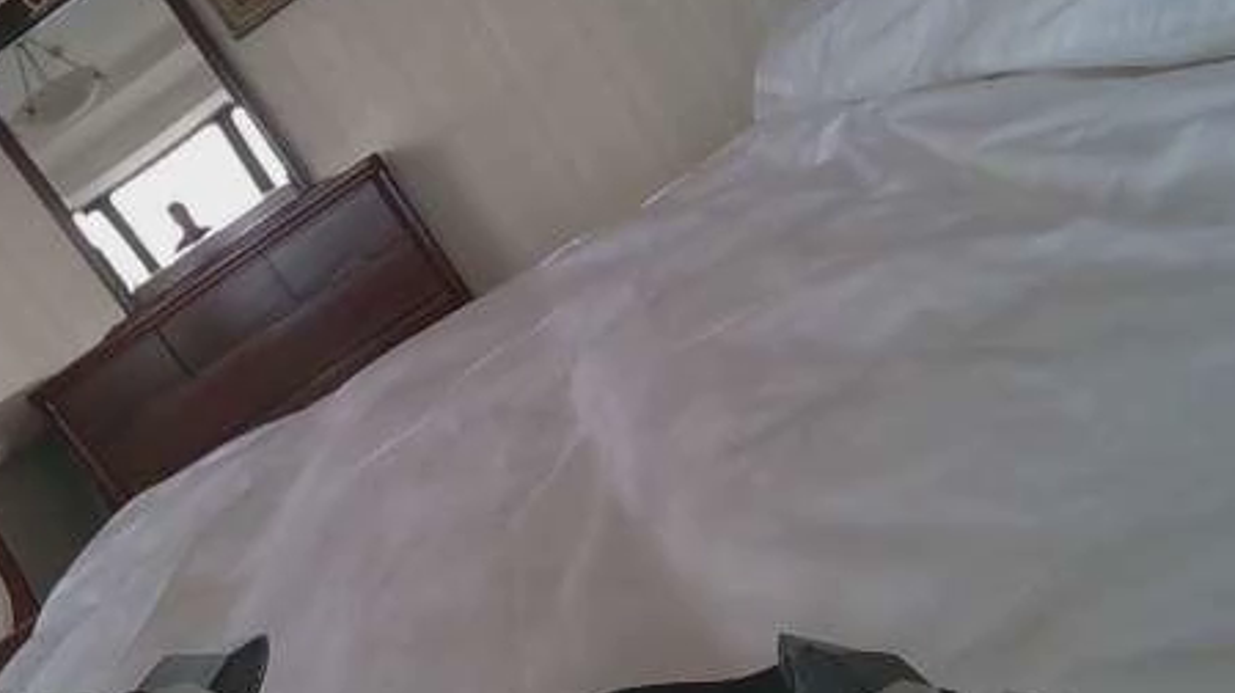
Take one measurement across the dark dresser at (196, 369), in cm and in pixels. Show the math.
Physical span: about 113.8 cm
Endpoints: (74, 450), (420, 221)
Span in pixels = sqrt((420 - 74)^2 + (450 - 221)^2) = 415 px
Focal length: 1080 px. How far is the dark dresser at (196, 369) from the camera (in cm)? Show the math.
Distance = focal length * physical span / span in pixels = 1080 * 113.8 / 415 = 296.2 cm
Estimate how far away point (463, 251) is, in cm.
335.0
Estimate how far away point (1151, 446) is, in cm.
34.1
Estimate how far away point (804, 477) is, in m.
0.44
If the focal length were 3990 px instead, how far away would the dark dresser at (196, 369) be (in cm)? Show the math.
Distance = focal length * physical span / span in pixels = 3990 * 113.8 / 415 = 1094.1 cm
